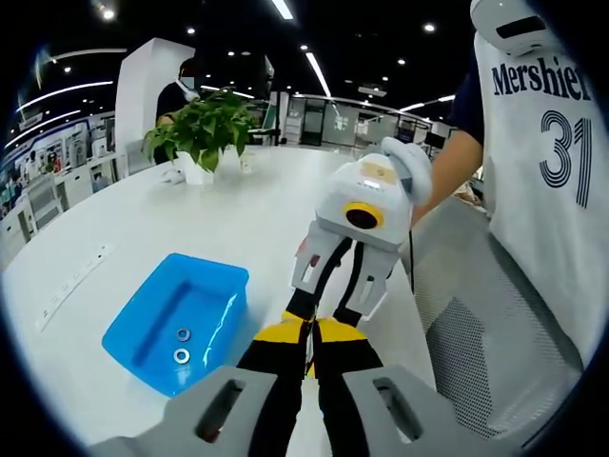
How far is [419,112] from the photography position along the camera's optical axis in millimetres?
4790

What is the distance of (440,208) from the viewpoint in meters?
0.331

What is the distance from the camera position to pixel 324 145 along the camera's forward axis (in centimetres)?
575.7

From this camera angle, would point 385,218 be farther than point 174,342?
No

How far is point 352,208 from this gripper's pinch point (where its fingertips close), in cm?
7.9

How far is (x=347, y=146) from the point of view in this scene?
5.687 metres

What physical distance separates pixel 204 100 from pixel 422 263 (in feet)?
2.643

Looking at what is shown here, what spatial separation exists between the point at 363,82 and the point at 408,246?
219.90 inches

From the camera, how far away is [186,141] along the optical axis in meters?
0.471

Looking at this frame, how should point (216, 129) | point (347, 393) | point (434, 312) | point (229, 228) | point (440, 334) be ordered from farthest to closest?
point (216, 129) → point (229, 228) → point (434, 312) → point (440, 334) → point (347, 393)

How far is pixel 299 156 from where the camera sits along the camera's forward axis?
1281mm

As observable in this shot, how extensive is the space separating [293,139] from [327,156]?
5.121 metres

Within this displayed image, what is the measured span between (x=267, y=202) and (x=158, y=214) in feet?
1.008

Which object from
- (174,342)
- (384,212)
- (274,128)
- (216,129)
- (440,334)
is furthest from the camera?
(274,128)

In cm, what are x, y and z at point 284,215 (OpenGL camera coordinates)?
(-5.5, 3.4, -48.1)

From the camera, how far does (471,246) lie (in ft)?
0.812

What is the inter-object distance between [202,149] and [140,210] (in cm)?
26.2

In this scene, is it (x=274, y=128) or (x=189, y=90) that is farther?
(x=274, y=128)

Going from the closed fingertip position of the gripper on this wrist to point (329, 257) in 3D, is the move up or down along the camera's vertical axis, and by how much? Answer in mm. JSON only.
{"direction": "up", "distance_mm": 34}

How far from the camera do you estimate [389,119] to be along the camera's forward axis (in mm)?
5165

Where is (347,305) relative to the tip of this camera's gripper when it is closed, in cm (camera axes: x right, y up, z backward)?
(2.9, -0.3, -3.7)

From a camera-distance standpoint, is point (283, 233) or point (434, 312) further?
point (283, 233)

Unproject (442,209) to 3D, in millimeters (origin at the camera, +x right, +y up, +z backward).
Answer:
(261, 38, -325)

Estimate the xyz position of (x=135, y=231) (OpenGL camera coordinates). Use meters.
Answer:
(-0.397, -0.005, -0.336)

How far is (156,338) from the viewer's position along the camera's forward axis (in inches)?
6.31

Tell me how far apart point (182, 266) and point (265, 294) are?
0.404 ft

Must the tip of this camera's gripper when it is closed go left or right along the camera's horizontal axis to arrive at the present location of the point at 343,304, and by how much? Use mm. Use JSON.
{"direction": "right", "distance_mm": 26}
